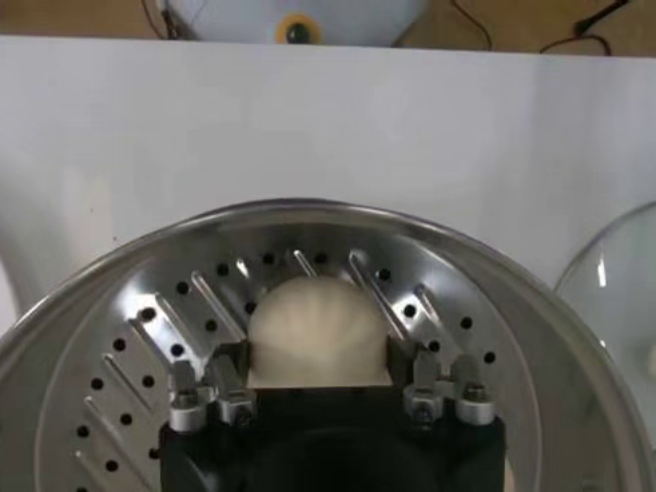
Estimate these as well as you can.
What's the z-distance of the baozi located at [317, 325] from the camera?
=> The depth is 0.23 meters.
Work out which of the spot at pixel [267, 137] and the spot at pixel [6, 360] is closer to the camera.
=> That would be the spot at pixel [6, 360].
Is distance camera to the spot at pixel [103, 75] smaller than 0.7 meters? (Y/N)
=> Y
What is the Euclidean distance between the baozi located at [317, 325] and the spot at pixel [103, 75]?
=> Straight line: 0.28 meters.
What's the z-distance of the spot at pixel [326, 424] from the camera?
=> 0.15 meters.
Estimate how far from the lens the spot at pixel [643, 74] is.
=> I'd estimate 0.40 meters.
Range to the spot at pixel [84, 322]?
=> Roughly 0.21 meters.
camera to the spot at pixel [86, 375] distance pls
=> Estimated at 0.22 meters.
